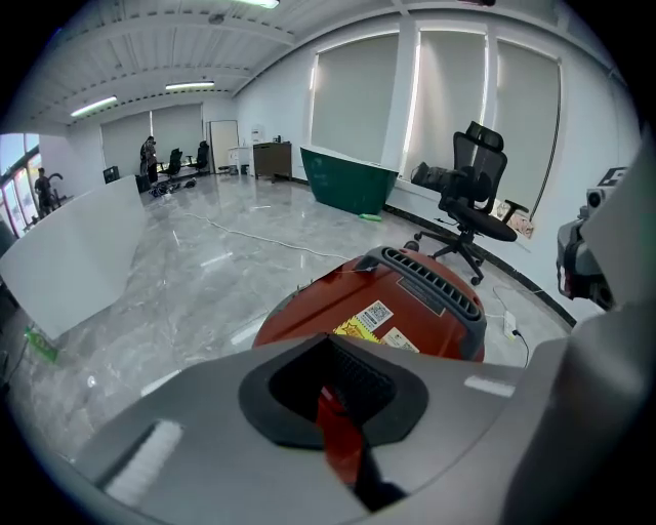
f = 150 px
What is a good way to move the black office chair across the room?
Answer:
Roll it on its casters
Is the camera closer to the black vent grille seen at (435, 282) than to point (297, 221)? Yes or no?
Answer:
yes
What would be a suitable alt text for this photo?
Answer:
A fisheye view of a bright room with a glossy grey floor, a red machine in front, a green tub and a black office chair.
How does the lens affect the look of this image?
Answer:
The wide fisheye lens bends straight lines and leaves the corners of the image black.
